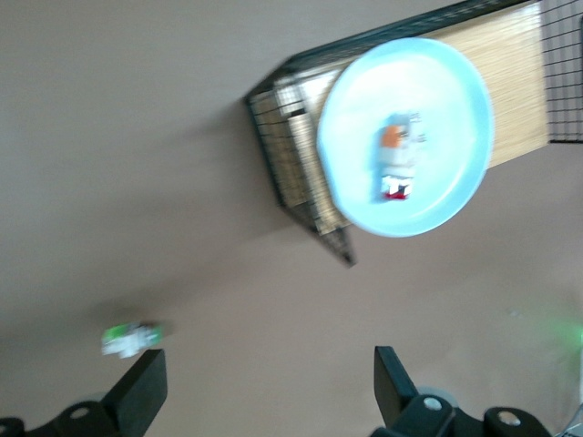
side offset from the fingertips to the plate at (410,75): Right: 12 cm.
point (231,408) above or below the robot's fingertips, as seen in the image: Below.
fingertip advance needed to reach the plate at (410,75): 19 cm.
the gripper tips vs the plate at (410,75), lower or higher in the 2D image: Lower.
